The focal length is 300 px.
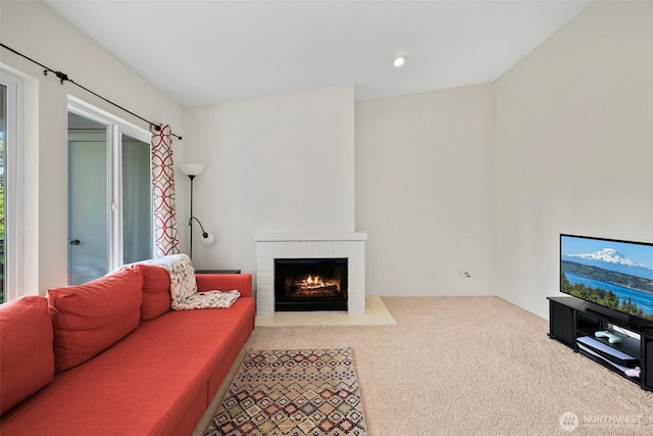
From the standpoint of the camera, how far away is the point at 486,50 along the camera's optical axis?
3371 mm

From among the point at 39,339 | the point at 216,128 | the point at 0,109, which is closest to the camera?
the point at 39,339

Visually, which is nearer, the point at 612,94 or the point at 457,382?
the point at 457,382

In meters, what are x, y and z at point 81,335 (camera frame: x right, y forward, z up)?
(-1.28, 1.58, -0.61)

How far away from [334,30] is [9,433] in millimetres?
3032

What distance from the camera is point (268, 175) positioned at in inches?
149

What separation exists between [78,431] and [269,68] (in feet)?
10.0

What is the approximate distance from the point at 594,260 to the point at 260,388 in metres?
2.89

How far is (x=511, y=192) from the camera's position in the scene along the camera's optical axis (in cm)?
401

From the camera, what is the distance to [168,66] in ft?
8.97

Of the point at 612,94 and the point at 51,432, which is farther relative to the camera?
the point at 612,94

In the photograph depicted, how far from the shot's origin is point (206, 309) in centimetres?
249

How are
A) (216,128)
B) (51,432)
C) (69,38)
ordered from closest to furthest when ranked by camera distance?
(51,432)
(69,38)
(216,128)

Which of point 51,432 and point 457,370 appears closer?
point 51,432

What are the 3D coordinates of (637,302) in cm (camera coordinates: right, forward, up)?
(228, 221, -62)

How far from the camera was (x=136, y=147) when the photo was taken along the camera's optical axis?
296cm

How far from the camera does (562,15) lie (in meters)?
2.91

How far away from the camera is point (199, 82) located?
123 inches

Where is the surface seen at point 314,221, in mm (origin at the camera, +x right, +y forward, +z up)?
(-147, 3773, -38)

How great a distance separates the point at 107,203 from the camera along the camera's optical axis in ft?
8.35

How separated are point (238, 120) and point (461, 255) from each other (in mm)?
3612

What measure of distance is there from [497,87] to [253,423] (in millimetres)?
4879

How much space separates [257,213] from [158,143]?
132 centimetres
